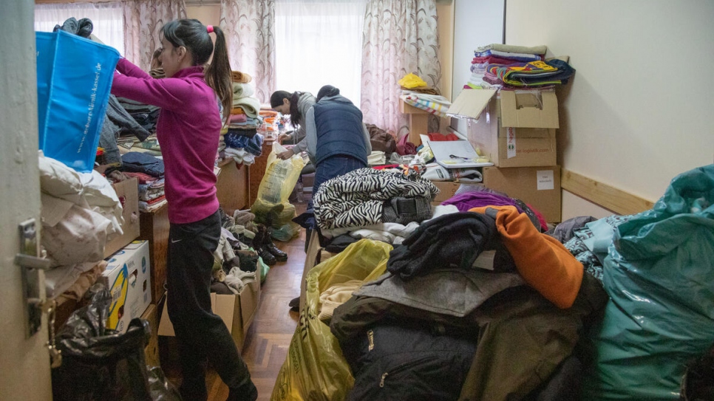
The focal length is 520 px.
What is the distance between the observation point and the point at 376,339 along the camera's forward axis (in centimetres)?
138

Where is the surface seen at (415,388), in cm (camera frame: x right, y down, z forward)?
(14, 45, 125)

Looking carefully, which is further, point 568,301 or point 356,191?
point 356,191

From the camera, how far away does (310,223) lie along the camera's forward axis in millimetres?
2477

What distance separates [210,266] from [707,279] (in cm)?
144

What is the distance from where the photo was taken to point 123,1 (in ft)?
17.4

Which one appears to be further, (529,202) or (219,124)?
(529,202)

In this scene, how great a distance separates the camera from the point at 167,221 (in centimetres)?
226

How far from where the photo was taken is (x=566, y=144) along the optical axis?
109 inches

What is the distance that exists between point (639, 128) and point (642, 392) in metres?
1.24

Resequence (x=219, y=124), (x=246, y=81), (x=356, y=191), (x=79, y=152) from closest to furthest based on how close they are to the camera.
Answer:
(x=79, y=152)
(x=219, y=124)
(x=356, y=191)
(x=246, y=81)

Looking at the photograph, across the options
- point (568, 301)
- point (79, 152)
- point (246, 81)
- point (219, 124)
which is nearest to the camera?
point (79, 152)

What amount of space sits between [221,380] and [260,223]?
2.01 m

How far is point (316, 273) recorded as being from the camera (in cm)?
195

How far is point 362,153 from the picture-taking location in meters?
2.84

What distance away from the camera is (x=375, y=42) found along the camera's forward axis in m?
5.37

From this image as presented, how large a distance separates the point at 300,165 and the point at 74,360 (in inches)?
124

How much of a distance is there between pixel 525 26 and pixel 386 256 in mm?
2194

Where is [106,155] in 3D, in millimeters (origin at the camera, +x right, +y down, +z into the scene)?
(-843, -151, 1748)

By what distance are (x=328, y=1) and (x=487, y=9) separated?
1.93 m

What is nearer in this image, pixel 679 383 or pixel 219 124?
pixel 679 383

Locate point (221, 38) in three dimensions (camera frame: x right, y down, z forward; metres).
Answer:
(-0.48, -0.58, 1.84)

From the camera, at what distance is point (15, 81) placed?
813 millimetres
